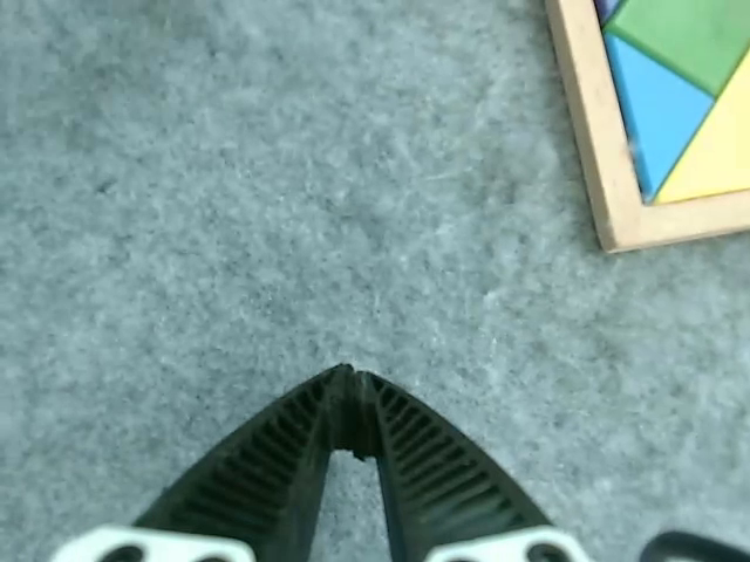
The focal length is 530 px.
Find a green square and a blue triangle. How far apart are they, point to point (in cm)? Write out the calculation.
Green square: at (699, 38), depth ≈ 14.1 cm
Blue triangle: at (665, 108), depth ≈ 13.8 cm
Difference in the image plane ≈ 2.3 cm
Depth difference = 14.1 − 13.8 = 0.3 cm
Distance = √(difference in the image plane² + depth difference²) = √(2.3² + 0.3²) = 2.3 cm
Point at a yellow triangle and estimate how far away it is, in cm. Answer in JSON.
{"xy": [711, 166], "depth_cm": 13.7}
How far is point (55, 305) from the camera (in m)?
0.132
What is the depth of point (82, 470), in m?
0.127
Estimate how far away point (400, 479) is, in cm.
8.9
